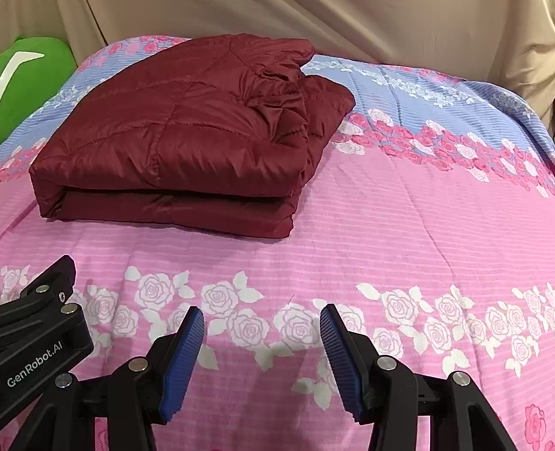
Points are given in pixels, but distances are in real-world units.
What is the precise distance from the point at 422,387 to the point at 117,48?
696 millimetres

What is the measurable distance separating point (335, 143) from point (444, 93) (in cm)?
39.6

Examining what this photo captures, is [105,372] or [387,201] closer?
[105,372]

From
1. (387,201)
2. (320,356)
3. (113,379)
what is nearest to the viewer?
(113,379)

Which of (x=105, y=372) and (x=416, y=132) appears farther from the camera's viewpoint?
(x=416, y=132)

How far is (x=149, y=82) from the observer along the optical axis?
0.181 metres

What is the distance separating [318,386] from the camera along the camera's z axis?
0.105 metres

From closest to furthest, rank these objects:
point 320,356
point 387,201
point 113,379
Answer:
1. point 113,379
2. point 320,356
3. point 387,201

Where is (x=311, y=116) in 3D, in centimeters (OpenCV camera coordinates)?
(2.9, -9.2, 21.1)

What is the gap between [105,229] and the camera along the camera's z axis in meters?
0.168

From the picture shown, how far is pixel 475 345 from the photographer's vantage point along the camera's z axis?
0.375 ft

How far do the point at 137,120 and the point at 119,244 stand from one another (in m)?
0.085

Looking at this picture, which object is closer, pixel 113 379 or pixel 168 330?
pixel 113 379

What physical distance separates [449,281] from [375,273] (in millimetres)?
56

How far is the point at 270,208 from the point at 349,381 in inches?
4.14

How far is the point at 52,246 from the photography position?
154 mm

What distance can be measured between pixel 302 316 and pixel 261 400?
4.8 centimetres

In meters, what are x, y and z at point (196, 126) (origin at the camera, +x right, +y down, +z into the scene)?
(-0.047, -0.059, 0.146)

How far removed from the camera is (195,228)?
171mm

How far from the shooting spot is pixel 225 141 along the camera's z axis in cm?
14.1

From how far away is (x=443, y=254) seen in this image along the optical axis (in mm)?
163

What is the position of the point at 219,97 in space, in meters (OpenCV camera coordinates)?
(-0.039, -0.090, 0.167)

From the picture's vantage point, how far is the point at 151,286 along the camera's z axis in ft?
0.453
